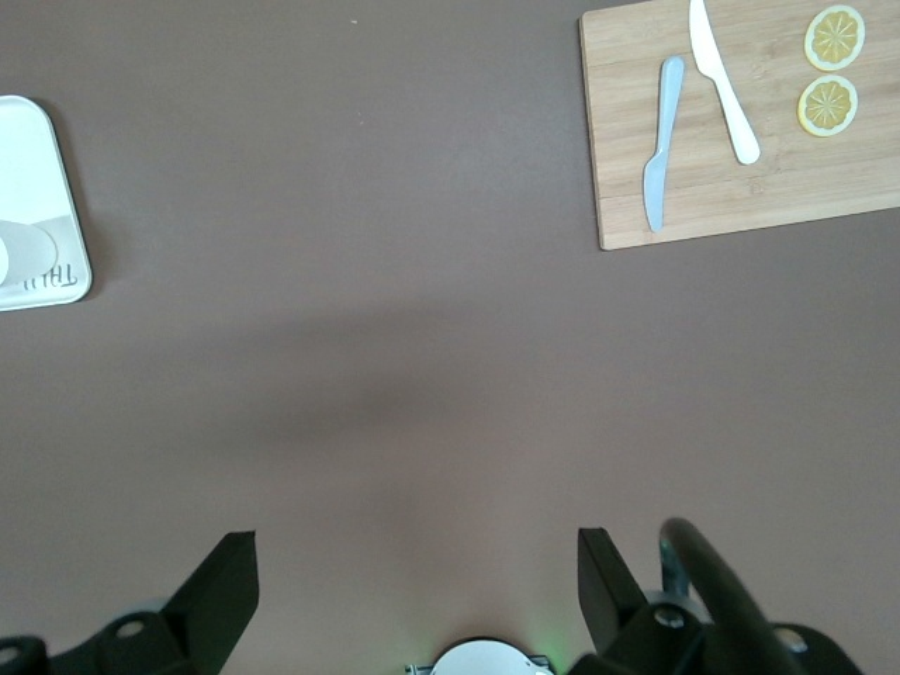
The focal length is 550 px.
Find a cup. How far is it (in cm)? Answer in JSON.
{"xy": [26, 246], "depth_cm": 59.0}
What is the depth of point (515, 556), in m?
0.684
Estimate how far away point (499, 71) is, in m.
0.566
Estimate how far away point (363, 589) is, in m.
0.696
